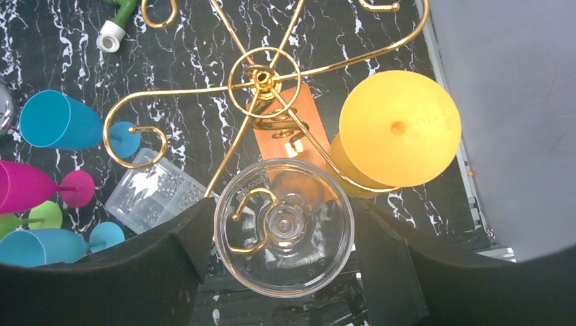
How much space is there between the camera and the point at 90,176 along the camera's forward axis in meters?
0.58

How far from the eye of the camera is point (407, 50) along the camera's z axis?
0.53 m

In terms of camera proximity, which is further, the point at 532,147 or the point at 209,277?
the point at 209,277

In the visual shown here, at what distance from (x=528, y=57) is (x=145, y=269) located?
0.43m

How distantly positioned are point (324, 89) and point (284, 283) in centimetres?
45.3

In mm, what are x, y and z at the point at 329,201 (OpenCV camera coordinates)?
(21, 18, 153)

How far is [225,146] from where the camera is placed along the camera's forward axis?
55.7 cm

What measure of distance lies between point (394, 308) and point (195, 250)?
74mm

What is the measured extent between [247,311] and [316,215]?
44.9 cm

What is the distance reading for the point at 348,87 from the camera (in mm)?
541

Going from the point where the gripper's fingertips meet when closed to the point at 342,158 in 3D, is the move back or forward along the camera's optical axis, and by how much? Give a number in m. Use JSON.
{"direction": "forward", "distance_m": 0.049}

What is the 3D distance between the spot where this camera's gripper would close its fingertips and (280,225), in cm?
1.3

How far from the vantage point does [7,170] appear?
41.9 cm

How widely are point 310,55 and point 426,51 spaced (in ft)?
0.69

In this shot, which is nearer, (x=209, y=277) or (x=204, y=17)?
(x=209, y=277)

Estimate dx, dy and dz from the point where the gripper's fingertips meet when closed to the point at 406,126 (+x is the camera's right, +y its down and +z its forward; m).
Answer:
(0.077, -0.044, 0.037)

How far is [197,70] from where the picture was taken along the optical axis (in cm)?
57.8

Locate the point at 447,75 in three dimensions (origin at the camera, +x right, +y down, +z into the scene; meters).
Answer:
(0.282, -0.160, 0.518)

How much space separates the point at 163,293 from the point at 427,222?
1.655ft

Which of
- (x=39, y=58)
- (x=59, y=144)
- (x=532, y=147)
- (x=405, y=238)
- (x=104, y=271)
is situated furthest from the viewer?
(x=39, y=58)

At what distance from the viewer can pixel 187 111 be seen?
22.53 inches

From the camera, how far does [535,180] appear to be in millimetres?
370

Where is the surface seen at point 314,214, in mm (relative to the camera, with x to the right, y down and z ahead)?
(14, 25, 154)

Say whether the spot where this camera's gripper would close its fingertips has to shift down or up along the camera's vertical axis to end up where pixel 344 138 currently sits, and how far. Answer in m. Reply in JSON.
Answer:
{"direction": "up", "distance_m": 0.037}

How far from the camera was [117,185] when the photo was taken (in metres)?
0.53

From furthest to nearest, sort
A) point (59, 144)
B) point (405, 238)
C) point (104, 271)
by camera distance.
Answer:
1. point (59, 144)
2. point (405, 238)
3. point (104, 271)

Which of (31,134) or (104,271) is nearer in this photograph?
(104,271)
